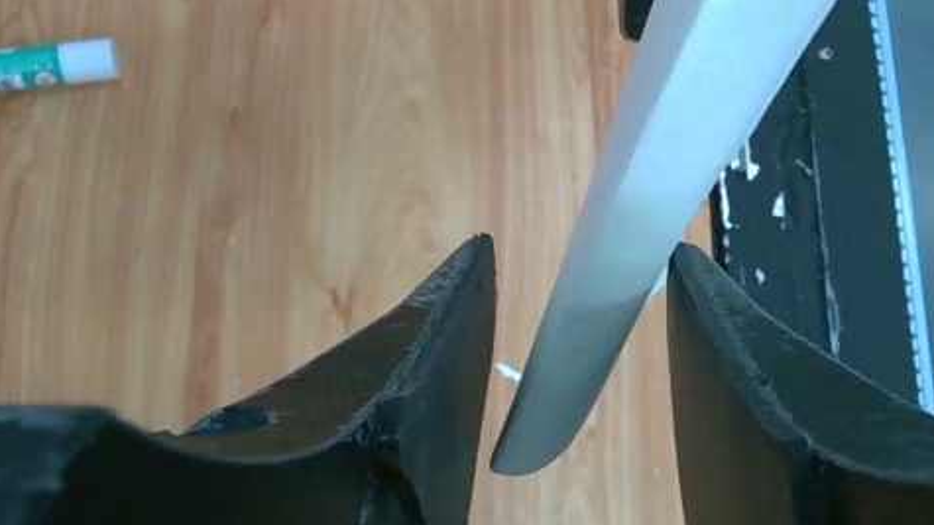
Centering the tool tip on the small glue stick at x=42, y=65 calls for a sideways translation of 26cm left.
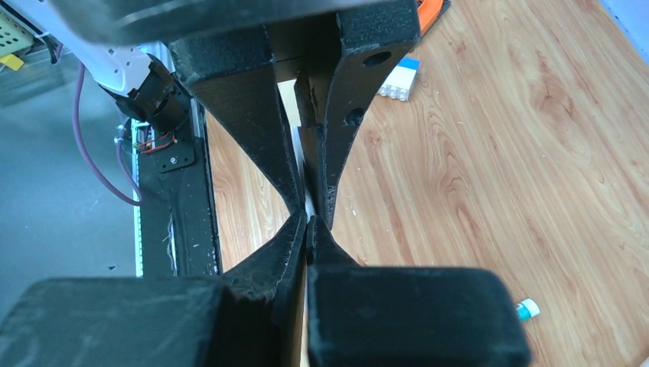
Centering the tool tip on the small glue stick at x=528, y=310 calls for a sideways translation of 26cm right.
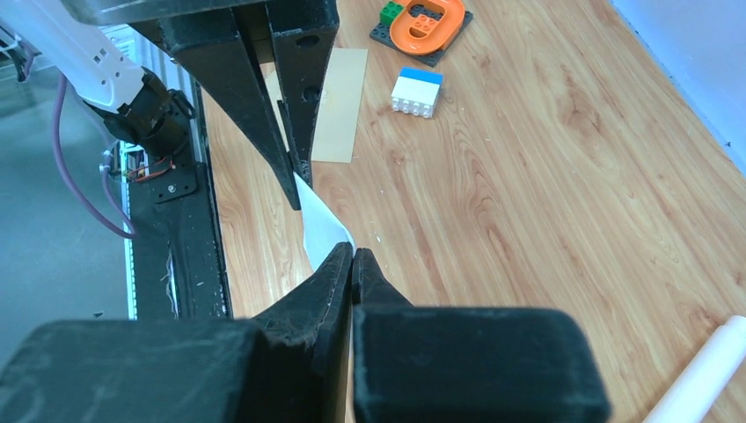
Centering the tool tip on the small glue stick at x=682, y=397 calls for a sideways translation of 33cm right.
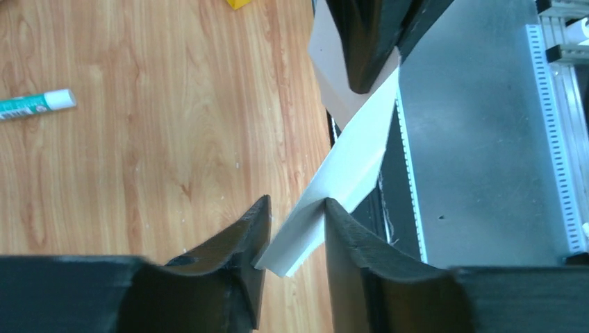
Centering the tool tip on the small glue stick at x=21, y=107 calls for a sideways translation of 29cm left.
